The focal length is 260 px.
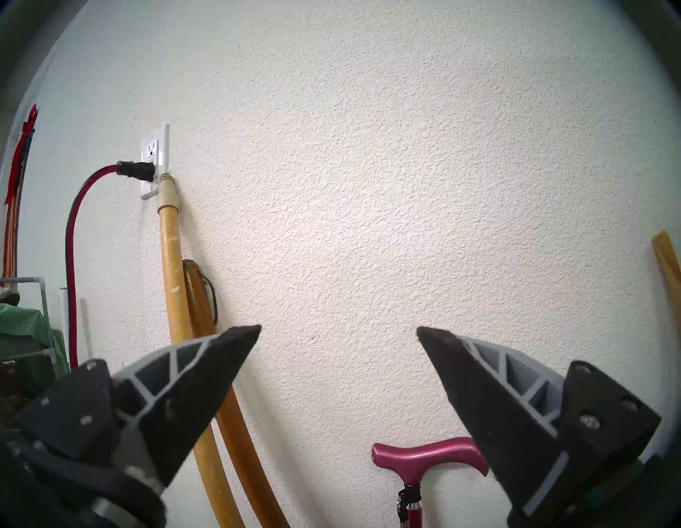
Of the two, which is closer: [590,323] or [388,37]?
[590,323]

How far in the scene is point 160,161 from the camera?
0.37 m

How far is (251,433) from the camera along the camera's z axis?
318 mm

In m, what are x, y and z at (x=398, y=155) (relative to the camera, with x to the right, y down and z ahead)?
(0.064, -0.113, 0.266)

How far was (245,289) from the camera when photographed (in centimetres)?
32.2

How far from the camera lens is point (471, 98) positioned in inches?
9.57

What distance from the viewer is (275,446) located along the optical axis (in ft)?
1.00

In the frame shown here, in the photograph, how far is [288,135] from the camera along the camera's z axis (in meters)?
0.31

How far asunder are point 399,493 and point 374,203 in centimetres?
30.1

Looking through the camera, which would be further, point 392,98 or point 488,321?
point 392,98

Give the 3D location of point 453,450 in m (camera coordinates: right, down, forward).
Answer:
(0.112, 0.183, 0.225)

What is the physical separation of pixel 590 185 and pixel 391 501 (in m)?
0.40

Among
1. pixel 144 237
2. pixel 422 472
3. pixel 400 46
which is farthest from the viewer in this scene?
pixel 144 237

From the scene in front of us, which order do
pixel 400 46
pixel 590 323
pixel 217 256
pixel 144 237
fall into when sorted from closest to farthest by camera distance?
1. pixel 590 323
2. pixel 400 46
3. pixel 217 256
4. pixel 144 237

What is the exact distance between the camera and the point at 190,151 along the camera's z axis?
1.177 feet

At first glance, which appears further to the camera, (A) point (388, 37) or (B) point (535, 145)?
(A) point (388, 37)

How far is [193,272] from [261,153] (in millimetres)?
177

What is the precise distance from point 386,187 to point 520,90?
0.575ft

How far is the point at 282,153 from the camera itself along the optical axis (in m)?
0.31

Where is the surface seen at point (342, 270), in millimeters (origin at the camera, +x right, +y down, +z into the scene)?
(5, 9, 283)

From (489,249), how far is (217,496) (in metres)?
0.35

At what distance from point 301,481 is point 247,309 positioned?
0.765 ft

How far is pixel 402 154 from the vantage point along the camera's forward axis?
0.869 ft
